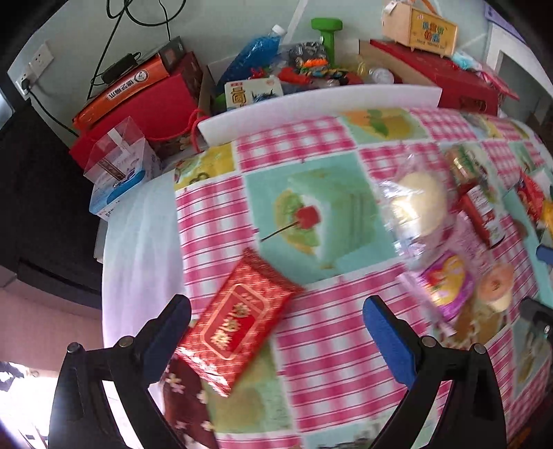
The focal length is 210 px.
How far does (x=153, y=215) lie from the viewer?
8.85 inches

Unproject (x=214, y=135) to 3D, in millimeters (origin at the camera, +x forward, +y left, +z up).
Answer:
(256, 83, 139)

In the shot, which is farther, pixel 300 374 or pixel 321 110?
pixel 321 110

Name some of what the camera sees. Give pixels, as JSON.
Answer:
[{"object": "clear box", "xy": [119, 155]}]

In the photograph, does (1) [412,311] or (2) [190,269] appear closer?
(1) [412,311]

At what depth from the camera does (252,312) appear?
15.7 cm

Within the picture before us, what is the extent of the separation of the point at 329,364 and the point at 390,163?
203mm

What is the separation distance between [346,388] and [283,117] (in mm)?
307

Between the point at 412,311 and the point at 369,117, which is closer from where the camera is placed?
the point at 412,311

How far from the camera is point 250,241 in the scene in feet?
0.613

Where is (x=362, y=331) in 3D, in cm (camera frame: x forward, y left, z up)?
(14.8, -6.9, -7.5)

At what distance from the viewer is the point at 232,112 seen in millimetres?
237

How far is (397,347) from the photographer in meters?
0.069

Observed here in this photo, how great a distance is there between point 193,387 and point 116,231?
224mm

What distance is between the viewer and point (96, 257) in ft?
1.082

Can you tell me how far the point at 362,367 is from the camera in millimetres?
136

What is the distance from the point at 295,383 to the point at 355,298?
0.084 meters

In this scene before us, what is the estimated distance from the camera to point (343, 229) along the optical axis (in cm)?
18.2
